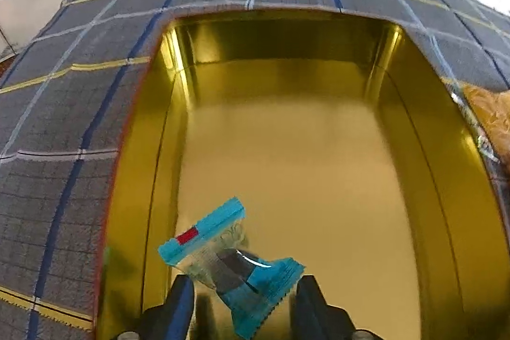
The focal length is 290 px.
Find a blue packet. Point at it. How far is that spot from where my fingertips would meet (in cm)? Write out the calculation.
Where the fingertips would meet: pixel (244, 284), depth ≈ 13.1 cm
Blue packet: pixel (208, 253), depth ≈ 12.8 cm
Ahead = object depth - fingertip depth = 12.8 - 13.1 = -0.3 cm
Right of the fingertips ≈ -1.6 cm
Down from the fingertips ≈ -1.5 cm
Straight-line distance = sqrt(ahead^2 + right^2 + down^2) = sqrt((-0.3)^2 + (-1.6)^2 + (-1.5)^2) = 2.2 cm
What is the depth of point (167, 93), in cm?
18.1
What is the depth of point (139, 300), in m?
0.13
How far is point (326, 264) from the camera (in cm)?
14.6
